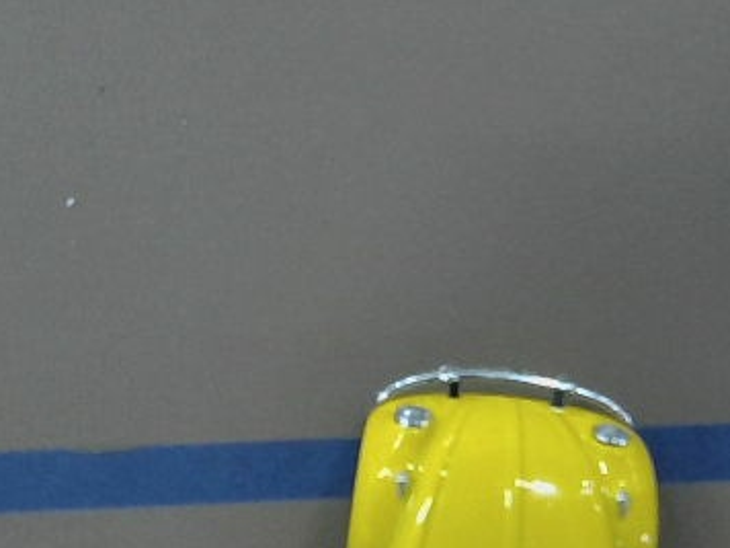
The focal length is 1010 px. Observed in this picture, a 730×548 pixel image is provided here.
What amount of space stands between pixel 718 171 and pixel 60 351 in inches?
4.86

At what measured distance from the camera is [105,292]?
189mm

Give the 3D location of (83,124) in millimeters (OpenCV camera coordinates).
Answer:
(-50, -27, 192)

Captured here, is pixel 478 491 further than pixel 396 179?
No

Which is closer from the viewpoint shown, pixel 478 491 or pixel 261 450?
pixel 478 491

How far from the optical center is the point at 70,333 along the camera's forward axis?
0.189 metres

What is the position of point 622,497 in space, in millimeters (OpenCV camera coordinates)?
(39, 34, 151)

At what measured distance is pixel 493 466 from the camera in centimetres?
15.0

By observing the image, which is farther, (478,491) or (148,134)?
(148,134)

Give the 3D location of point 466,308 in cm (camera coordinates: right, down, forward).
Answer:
(1.8, 0.6, 18.2)

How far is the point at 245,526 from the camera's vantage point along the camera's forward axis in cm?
18.3

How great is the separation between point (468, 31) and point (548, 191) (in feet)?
0.111

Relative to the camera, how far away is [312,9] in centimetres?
19.0

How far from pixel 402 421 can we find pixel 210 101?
70 millimetres

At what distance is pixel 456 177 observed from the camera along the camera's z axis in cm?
18.4

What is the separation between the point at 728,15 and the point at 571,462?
0.092 meters

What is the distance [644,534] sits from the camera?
0.150 meters

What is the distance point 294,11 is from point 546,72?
4.8 cm

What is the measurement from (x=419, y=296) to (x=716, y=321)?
5.5 cm

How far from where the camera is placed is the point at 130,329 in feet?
0.618

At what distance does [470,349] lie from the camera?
18.1 cm
